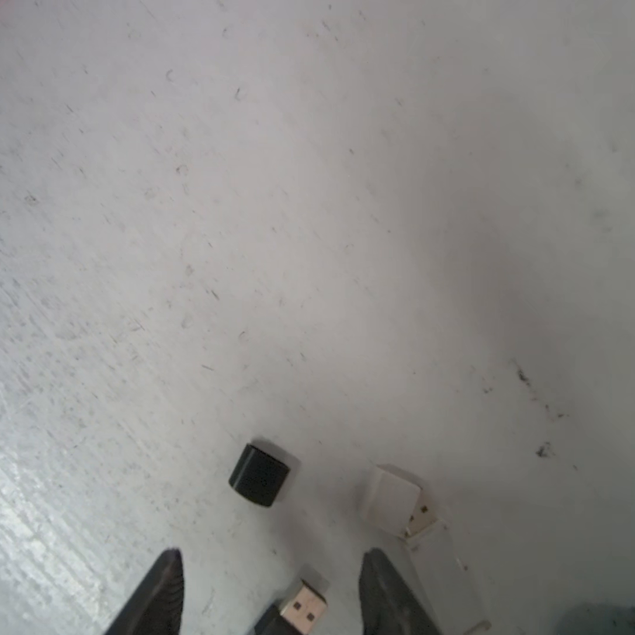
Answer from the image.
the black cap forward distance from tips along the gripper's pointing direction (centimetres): 3.8
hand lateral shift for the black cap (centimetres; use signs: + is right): -0.5
